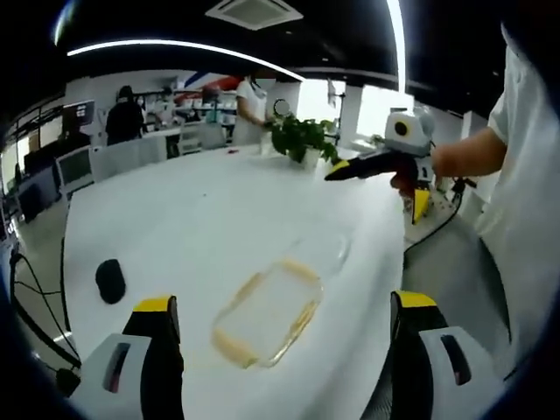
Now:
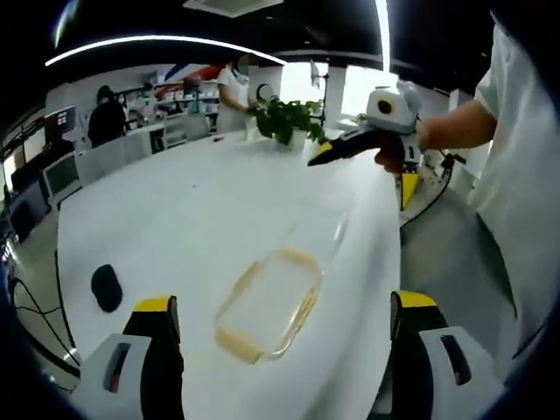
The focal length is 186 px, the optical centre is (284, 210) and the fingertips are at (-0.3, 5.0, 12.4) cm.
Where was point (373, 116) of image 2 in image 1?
[390, 138]
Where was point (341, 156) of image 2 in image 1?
[356, 175]
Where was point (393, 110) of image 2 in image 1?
[408, 132]
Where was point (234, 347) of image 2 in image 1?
[230, 352]
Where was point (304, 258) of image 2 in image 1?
[305, 272]
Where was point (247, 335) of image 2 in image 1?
[243, 341]
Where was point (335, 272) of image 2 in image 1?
[337, 288]
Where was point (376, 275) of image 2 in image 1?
[377, 295]
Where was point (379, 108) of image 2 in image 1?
[395, 130]
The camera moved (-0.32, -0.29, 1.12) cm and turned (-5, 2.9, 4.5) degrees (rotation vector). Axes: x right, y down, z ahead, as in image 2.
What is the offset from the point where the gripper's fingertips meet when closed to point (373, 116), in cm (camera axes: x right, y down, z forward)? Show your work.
In image 1: (390, 138)
Lens distortion: too large to triangulate
Depth: about 24.0 cm
Right of the camera: about 13.9 cm
Down from the camera: about -14.7 cm
Offset = (right, down, depth) - fingertips = (13.9, -14.7, 24.0) - (-0.3, 5.0, 12.4) = (14.2, -19.7, 11.6) cm
Between the fingers? no
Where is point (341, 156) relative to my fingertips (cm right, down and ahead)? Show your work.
In image 1: (356, 175)
Lens distortion: small
With the camera's turn undone = (356, 175) rotated by (5, -2.9, -4.5) degrees = (343, 153)
Disparity in y = 153 - 156 = -3 px, too small to triangulate
Depth: about 28.2 cm
Right of the camera: about 9.3 cm
Down from the camera: about -8.8 cm
Offset = (right, down, depth) - fingertips = (9.3, -8.8, 28.2) - (-0.3, 5.0, 12.4) = (9.6, -13.8, 15.8) cm
Between the fingers? no
